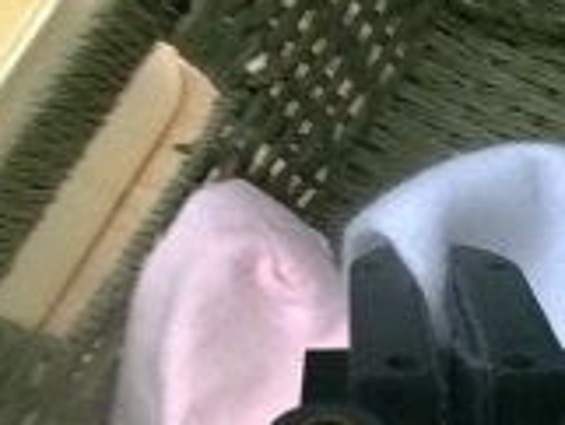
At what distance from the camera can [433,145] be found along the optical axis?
25.4 centimetres

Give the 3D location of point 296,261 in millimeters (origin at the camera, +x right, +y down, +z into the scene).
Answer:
(4, 13, 203)

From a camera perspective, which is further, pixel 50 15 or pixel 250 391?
pixel 50 15

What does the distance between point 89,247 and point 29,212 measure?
0.459 feet

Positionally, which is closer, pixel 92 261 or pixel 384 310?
pixel 384 310

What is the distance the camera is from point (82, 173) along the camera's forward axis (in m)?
0.31

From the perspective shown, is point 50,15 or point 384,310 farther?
point 50,15

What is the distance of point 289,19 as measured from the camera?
22.1 centimetres

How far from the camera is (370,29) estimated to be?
0.822 feet

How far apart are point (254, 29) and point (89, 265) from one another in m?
0.15

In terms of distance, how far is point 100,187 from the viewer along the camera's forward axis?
0.31 m

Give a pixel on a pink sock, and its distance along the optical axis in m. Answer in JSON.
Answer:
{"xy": [222, 352], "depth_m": 0.190}

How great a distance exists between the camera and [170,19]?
19.5 cm

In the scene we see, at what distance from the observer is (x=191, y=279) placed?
0.645ft

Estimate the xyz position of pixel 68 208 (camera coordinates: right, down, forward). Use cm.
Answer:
(-8.2, -0.1, 30.7)

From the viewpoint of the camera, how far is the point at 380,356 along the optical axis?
7.9cm

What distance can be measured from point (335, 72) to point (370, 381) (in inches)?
7.08

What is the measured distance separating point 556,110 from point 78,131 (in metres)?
0.14
